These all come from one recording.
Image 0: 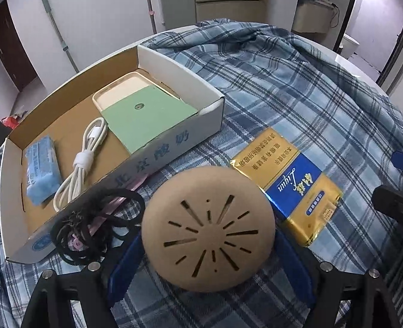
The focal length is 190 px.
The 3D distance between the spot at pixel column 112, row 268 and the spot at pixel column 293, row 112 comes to 21.2 cm.
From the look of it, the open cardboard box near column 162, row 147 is 13.3 cm from the camera.
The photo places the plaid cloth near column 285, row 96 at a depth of 18.5 cm.
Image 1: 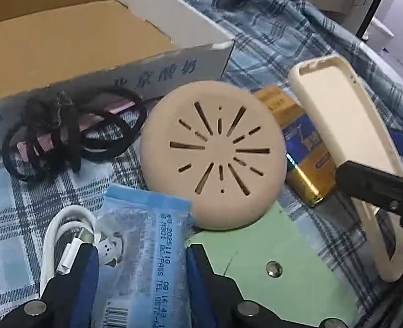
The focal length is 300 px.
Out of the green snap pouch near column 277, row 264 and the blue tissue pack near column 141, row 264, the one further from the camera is the green snap pouch.
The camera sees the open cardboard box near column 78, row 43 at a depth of 22.4 cm.
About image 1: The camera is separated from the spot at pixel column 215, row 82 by 16.2 cm.
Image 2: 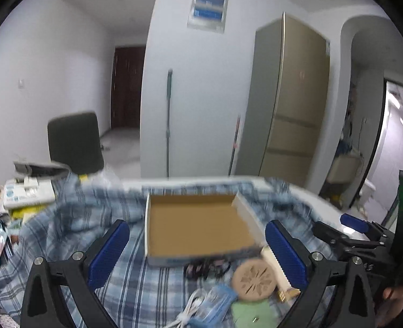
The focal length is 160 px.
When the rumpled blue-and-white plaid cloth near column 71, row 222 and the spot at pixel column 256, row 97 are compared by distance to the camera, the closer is the rumpled blue-and-white plaid cloth near column 71, row 222.
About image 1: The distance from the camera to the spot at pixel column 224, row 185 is 15.0 cm.
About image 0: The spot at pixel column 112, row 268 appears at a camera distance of 6.8 cm.
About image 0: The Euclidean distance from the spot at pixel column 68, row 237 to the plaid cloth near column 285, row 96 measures 24.5 cm.
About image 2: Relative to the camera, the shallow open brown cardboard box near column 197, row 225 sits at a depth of 36.2 cm.
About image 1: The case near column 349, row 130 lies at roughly 17.4 cm from the camera.
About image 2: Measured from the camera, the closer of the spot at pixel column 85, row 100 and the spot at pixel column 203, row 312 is the spot at pixel column 203, row 312.
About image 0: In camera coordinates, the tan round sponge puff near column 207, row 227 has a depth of 9.5 cm.
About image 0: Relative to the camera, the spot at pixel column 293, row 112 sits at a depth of 18.3 cm.
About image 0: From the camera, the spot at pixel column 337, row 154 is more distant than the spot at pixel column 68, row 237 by 5.8 cm.
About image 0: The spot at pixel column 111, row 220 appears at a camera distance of 12.5 cm.
